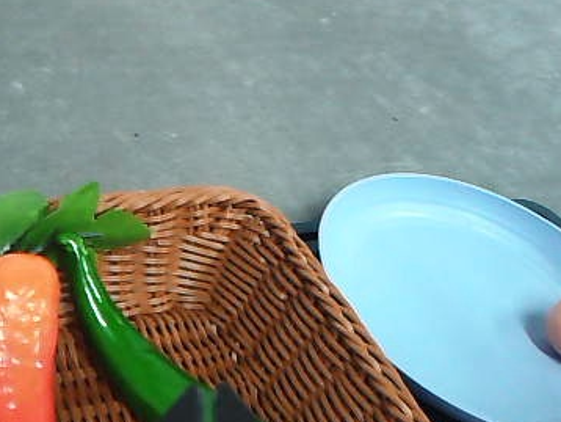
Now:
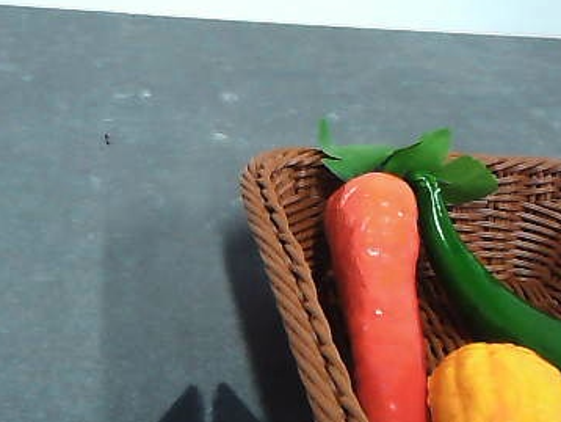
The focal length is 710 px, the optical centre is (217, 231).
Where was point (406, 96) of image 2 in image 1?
[102, 51]
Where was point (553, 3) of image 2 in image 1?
out of view
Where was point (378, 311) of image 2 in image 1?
out of view
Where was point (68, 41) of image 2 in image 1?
out of view
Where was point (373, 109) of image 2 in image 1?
[63, 72]
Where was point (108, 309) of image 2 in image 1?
out of view
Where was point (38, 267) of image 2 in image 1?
out of view
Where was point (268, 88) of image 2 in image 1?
out of view
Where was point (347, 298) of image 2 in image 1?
out of view
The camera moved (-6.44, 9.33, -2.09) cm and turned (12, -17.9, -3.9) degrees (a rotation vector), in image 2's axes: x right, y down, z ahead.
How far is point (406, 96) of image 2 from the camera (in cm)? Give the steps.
Match in image 1: (102, 51)
Lens distortion: small
Corrected for the turn = (102, 51) rotated by (-12, 17.9, 3.9) degrees = (334, 205)
Shift in y = 205 - 96 = 109 px
Pixels from centre = 205 - 231 = -26 px
Depth = (focal length × move down - pixels from centre × move ahead) / shift = (710 × 9.33 - (-26) × (-2.09)) / 109 = (6624.3 - 54.34) / 109 = 6569.96 / 109 = 60.3 cm
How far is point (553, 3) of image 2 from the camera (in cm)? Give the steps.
Match in image 1: out of view, so can't triangulate
Estimated depth ≈ 78.2 cm
